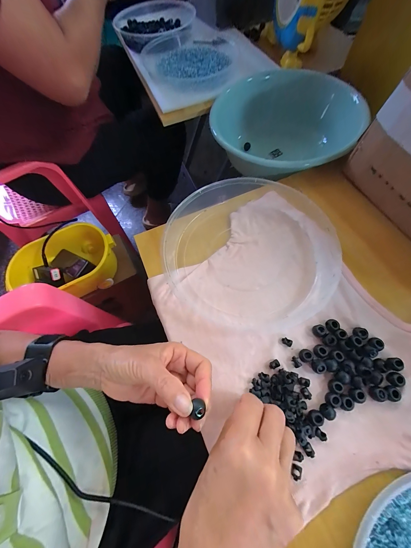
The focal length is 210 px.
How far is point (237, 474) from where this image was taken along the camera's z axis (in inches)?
5.97

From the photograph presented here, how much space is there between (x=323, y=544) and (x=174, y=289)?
0.972ft

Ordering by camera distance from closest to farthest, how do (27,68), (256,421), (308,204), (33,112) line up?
1. (256,421)
2. (308,204)
3. (27,68)
4. (33,112)

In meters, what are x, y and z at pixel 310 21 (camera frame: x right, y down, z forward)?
(0.214, -0.518, 0.437)

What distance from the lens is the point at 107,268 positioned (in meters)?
0.54

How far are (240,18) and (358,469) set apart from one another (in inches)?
43.43

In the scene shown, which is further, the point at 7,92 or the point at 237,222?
the point at 7,92

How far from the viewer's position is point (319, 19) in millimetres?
438

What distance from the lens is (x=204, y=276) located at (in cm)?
31.4

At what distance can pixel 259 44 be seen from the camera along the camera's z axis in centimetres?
61.8

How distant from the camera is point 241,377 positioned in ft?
0.84

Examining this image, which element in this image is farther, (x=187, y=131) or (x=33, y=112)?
(x=187, y=131)

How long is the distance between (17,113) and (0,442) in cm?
54.6

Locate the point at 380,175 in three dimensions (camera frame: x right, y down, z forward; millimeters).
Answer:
(263, -148, 320)

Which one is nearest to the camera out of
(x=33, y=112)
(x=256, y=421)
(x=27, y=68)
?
(x=256, y=421)

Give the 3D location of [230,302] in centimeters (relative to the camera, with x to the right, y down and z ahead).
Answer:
(3.5, 3.9, 29.6)

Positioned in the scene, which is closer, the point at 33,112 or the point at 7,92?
the point at 7,92

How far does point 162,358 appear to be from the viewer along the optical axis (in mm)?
227

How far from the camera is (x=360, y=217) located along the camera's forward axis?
346 mm

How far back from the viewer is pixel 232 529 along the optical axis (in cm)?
14.0

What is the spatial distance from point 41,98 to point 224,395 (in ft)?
1.97

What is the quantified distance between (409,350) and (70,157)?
30.25 inches

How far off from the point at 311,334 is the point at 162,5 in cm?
93.8
